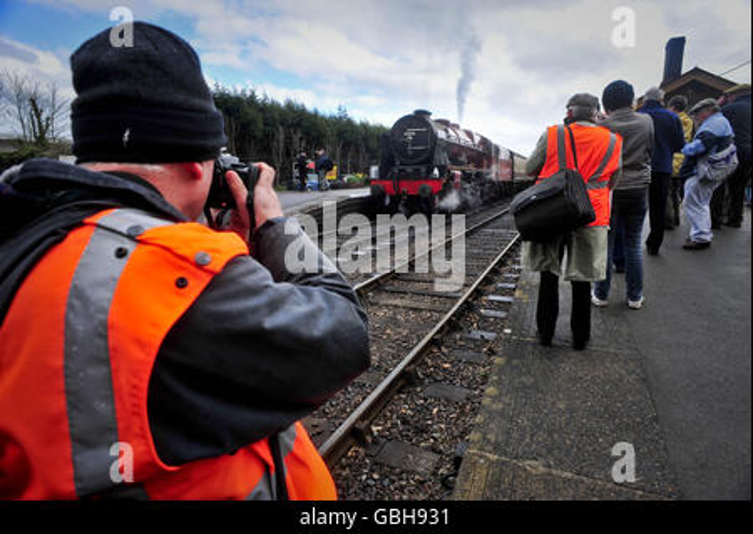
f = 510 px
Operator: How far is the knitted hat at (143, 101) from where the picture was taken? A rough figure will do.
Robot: ~77 centimetres.
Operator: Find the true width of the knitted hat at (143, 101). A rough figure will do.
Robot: ~21 centimetres.
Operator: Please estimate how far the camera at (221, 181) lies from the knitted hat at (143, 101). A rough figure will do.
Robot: ~19 centimetres.
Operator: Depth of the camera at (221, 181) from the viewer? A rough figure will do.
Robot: ~92 centimetres.
